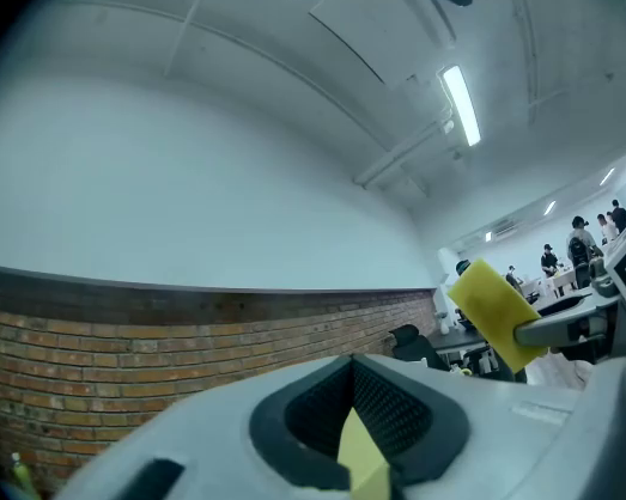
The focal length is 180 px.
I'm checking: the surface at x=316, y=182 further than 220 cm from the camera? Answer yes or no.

no

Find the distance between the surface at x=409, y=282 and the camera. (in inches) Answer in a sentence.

Along the camera's viewing axis, the surface at x=409, y=282 is 76.1 in out.

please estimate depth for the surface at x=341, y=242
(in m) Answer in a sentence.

From the lens, the surface at x=341, y=242 is about 1.411 m away.

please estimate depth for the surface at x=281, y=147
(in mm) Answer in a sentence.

The depth of the surface at x=281, y=147 is 1450 mm.

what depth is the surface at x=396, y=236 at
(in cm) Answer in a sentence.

The range from the camera to the surface at x=396, y=236 is 225.2 cm.

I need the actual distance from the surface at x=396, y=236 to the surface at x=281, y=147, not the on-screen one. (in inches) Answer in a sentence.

A straight line from the surface at x=396, y=236 to the surface at x=281, y=147 would be 68.2 in long.

